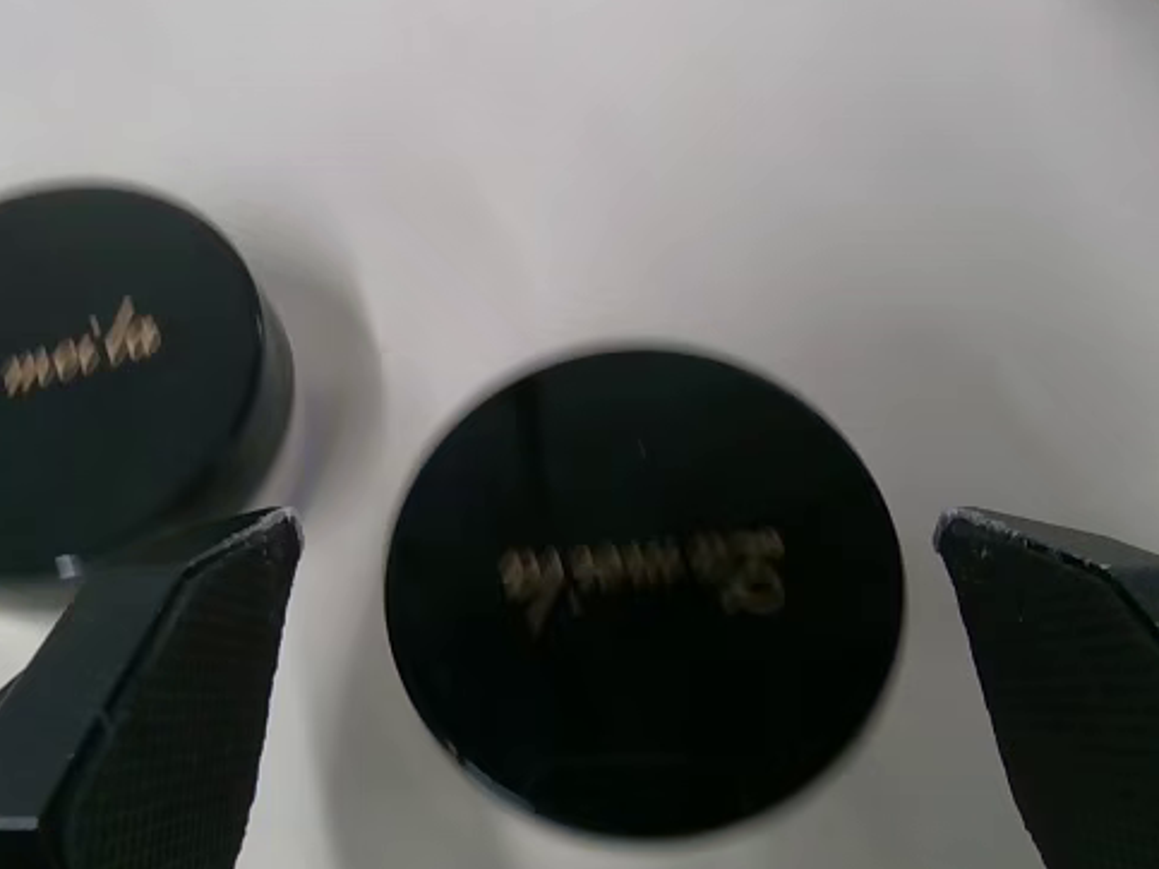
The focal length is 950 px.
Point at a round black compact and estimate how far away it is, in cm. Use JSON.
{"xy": [644, 565], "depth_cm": 8.8}
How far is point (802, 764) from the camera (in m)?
0.082
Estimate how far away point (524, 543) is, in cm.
9.0
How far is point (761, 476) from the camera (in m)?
0.092
